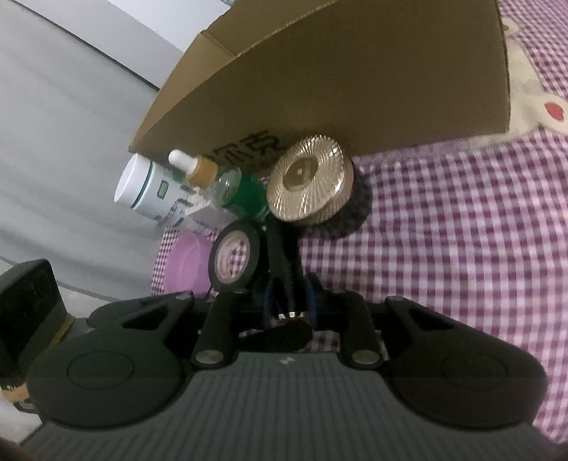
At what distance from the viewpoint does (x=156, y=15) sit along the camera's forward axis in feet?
2.498

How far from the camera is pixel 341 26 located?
0.095m

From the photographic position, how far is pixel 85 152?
867 mm

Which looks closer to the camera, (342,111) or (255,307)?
(255,307)

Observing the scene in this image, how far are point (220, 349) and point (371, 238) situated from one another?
138 millimetres

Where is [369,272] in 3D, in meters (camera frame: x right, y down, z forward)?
(0.053, 0.032, 0.167)

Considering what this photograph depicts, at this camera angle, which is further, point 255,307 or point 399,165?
point 399,165

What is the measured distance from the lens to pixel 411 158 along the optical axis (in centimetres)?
17.3

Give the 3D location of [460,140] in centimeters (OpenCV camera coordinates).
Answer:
(11.9, -5.7, 15.1)

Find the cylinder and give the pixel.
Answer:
[280,259]

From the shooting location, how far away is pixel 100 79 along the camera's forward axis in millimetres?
845

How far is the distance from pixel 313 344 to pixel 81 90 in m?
1.298

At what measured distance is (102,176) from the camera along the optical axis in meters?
0.947

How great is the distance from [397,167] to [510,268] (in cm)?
10.6

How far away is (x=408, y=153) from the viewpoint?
176 millimetres

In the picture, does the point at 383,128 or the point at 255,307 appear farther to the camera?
the point at 383,128

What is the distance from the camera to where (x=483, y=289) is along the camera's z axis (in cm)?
11.6

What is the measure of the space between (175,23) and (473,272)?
4.257 feet
